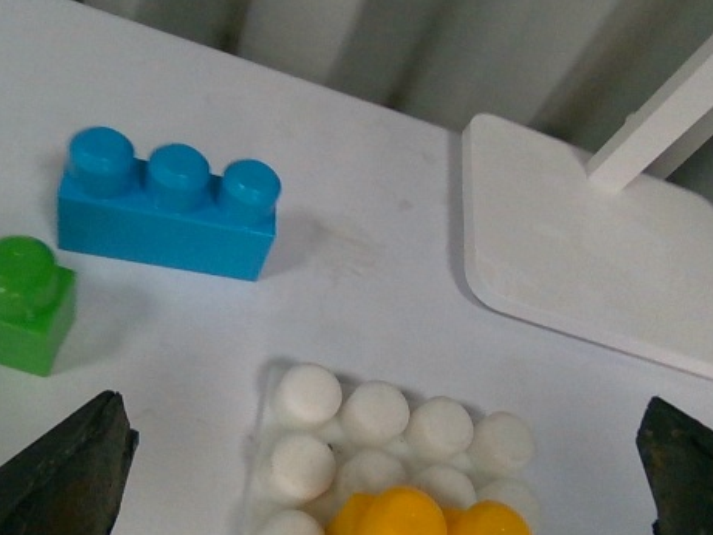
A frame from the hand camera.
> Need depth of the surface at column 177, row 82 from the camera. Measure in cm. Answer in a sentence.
The surface at column 177, row 82 sits 38.4 centimeters from the camera.
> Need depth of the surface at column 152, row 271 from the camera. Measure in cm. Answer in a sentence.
The surface at column 152, row 271 sits 28.5 centimeters from the camera.
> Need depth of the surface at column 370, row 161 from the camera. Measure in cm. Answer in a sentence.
The surface at column 370, row 161 sits 40.1 centimeters from the camera.
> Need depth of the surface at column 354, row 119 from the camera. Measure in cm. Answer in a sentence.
The surface at column 354, row 119 sits 42.5 centimeters from the camera.
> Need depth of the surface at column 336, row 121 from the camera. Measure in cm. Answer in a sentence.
The surface at column 336, row 121 sits 41.6 centimeters from the camera.
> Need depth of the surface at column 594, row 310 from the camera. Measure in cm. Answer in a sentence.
The surface at column 594, row 310 sits 35.5 centimeters from the camera.
